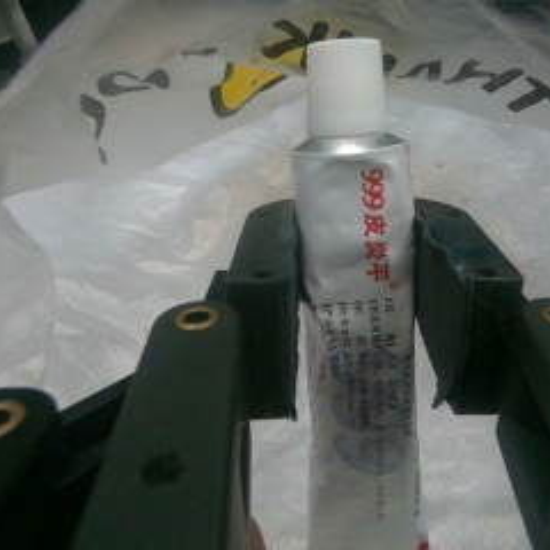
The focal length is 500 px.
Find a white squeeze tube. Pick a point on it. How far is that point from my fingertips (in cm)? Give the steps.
Where the fingertips would meet: pixel (350, 253), depth ≈ 10.8 cm
White squeeze tube: pixel (354, 186), depth ≈ 8.5 cm
Ahead = object depth − fingertip depth = 8.5 − 10.8 = -2.3 cm
Right of the fingertips ≈ 0.0 cm
Down from the fingertips ≈ -1.0 cm
Straight-line distance = √(ahead² + right² + down²) = √((-2.3)² + 0.0² + (-1.0)²) = 2.5 cm
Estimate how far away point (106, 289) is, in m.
0.265
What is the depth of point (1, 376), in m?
0.233
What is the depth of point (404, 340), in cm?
10.0
